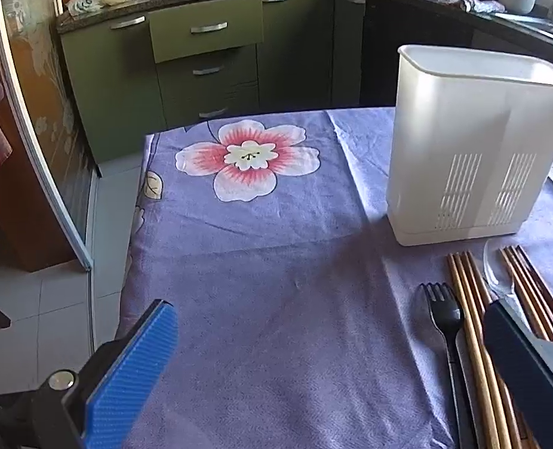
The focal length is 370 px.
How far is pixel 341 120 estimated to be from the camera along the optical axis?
47.7cm

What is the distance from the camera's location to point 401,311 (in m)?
0.25

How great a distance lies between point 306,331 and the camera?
25.1 centimetres

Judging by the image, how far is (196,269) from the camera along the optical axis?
302 millimetres

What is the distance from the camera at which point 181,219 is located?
1.149 ft

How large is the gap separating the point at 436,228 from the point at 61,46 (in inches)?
66.51

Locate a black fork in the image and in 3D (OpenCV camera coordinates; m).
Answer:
[452, 366], at (0.115, 0.099, 0.215)

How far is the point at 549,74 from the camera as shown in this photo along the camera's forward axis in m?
0.23

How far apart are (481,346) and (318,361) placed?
0.377 ft

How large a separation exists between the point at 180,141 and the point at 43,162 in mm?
797

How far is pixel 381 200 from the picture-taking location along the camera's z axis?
34.9 centimetres

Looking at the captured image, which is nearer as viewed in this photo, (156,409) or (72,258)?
(156,409)

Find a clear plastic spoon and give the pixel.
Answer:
(503,279)

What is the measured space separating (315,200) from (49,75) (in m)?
1.33

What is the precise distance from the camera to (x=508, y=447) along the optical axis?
0.528 ft

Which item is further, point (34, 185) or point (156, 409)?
point (34, 185)

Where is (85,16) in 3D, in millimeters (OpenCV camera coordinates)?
(-837, -836, 1210)

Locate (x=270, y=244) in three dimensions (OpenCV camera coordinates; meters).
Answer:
(-0.006, 0.017, 0.317)

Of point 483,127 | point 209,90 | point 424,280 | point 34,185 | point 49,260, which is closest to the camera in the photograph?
point 483,127
